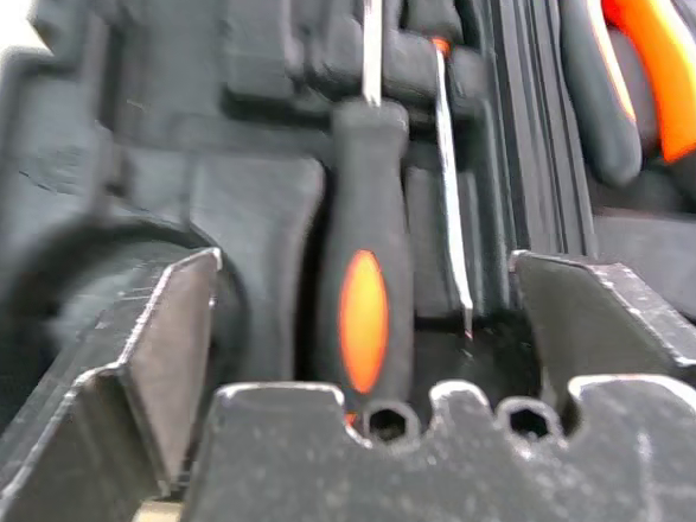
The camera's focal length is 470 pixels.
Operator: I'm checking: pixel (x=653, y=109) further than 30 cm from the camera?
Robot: No
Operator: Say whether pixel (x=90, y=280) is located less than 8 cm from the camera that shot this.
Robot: No
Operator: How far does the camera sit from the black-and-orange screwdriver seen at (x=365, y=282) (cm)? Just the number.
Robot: 11.4
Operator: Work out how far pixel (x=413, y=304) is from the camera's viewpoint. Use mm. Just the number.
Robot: 118
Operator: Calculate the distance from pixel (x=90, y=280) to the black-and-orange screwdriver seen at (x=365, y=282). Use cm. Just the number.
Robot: 6.6
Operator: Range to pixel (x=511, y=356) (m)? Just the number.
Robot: 0.124
